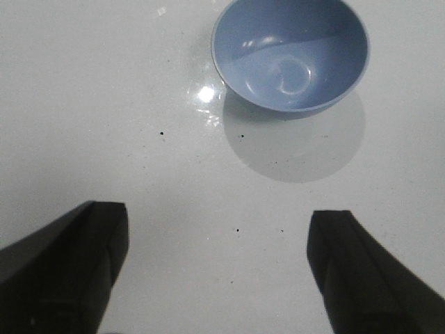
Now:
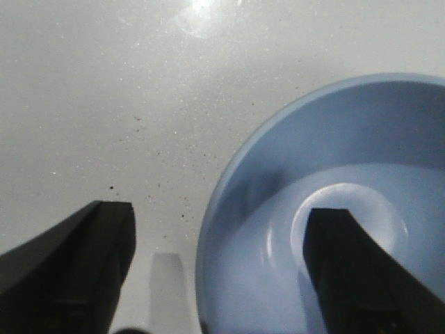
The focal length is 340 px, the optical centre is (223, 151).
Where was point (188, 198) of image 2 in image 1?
[204, 63]
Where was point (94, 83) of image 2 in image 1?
[160, 17]
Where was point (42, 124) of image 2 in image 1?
[133, 34]
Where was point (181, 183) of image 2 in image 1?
[201, 56]
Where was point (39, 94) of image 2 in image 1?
[132, 22]
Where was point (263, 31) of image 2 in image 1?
out of view
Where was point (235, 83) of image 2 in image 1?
hidden
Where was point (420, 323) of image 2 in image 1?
on the gripper
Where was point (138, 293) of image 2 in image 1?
[177, 105]
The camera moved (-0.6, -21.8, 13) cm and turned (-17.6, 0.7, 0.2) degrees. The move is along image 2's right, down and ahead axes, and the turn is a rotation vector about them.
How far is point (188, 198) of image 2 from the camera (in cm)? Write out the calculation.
Same point in image 1: (204, 63)
Lens distortion: small
With the camera's turn undone = (204, 63) rotated by (17.6, -0.7, -0.2) degrees = (196, -62)
Parallax in y = -62 - 198 = -260 px
Pixels from centre = -62 - 151 = -213 px
Depth = (focal length * move down - pixels from centre * move ahead) / parallax = (340 * (-21.8) - (-213) * 13) / (-260) = (-7412 - (-2769)) / (-260) = -4643 / (-260) = 17.9 cm
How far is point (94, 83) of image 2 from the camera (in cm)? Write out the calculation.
Same point in image 1: (160, 17)
Lens distortion: small
With the camera's turn undone = (160, 17) rotated by (17.6, -0.7, -0.2) degrees = (142, -126)
Parallax in y = -126 - 83 = -209 px
Pixels from centre = -126 - 151 = -277 px
Depth = (focal length * move down - pixels from centre * move ahead) / parallax = (340 * (-21.8) - (-277) * 13) / (-209) = (-7412 - (-3601)) / (-209) = -3811 / (-209) = 18.2 cm
